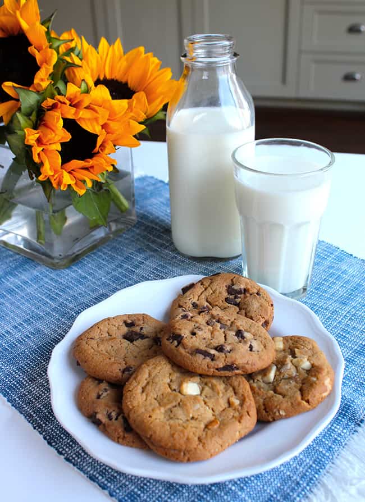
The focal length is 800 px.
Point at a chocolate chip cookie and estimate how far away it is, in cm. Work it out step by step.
Location: (187, 410)
Edge pixels: (123, 397), (254, 424)
Size in the image = √((254 − 123)² + (424 − 397)²) = 134 px
Real size ≈ 9.1 cm
Depth = focal length × real size / size in the image = 800 × 9.1 / 134 = 54.3 cm
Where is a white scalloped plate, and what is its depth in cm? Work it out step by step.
Location: (235, 457)
Edge pixels: (50, 380), (338, 407)
Size in the image = √((338 − 50)² + (407 − 380)²) = 289 px
Real size ≈ 19.8 cm
Depth = focal length × real size / size in the image = 800 × 19.8 / 289 = 54.8 cm
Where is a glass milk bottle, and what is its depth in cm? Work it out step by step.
Location: (207, 149)
Edge pixels: (202, 256), (212, 34)
Size in the image = √((212 − 202)² + (256 − 34)²) = 222 px
Real size ≈ 20.4 cm
Depth = focal length × real size / size in the image = 800 × 20.4 / 222 = 73.5 cm
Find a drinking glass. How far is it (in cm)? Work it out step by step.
Location: (281, 209)
Edge pixels: (279, 292), (282, 138)
Size in the image = √((282 − 279)² + (292 − 138)²) = 154 px
Real size ≈ 13.6 cm
Depth = focal length × real size / size in the image = 800 × 13.6 / 154 = 70.6 cm
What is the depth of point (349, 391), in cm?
60.4
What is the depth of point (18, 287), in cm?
74.3
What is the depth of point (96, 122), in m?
0.66
